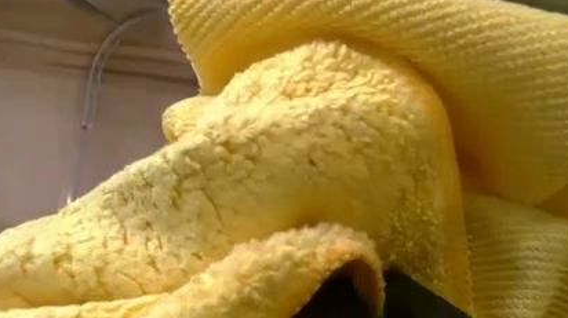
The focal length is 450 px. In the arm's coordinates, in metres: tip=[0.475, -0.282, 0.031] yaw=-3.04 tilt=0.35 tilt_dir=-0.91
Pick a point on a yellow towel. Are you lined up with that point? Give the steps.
Yellow towel: at (350, 263)
Where the gripper would land: (375, 291)
Offset right in the picture ≈ -0.003 m
Offset up in the picture ≈ 0.010 m
Picture right, in the arm's axes = (cos(yaw), sin(yaw)) = (cos(-3.04), sin(-3.04)) = (-0.995, -0.101)
Picture up, in the arm's axes = (-sin(yaw), cos(yaw)) = (0.101, -0.995)
Move = offset right · picture right + offset up · picture up = -0.003 · (-0.995, -0.101) + 0.010 · (0.101, -0.995) = (0.004, -0.010) m
Goal = tip + move = (0.475, -0.282) + (0.004, -0.010) = (0.479, -0.292) m
Distance to move = √(0.004² + (-0.010)²) = 0.011 m
Lined up (within 0.02 m)? 0.011 < 0.02, so yes
